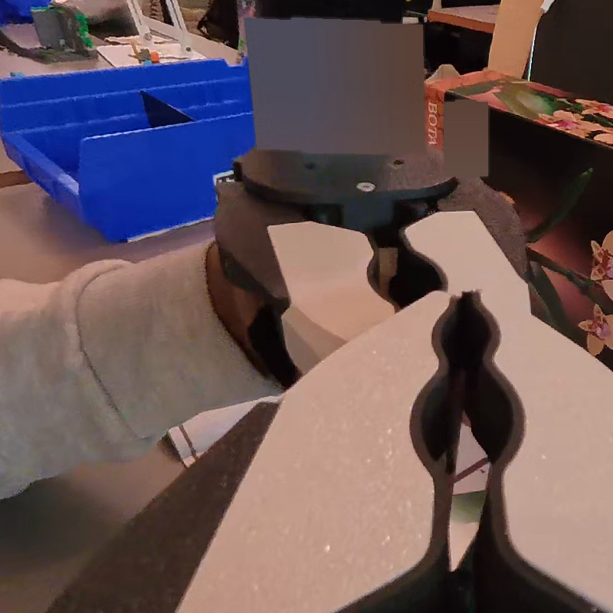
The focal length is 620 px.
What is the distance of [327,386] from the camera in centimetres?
10.0

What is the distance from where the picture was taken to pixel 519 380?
0.306 ft

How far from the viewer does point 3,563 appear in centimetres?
35.4

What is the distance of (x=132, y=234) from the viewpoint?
66.7cm

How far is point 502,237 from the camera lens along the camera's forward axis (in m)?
0.181

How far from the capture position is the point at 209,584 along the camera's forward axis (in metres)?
0.072

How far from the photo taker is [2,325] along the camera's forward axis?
1.059 feet
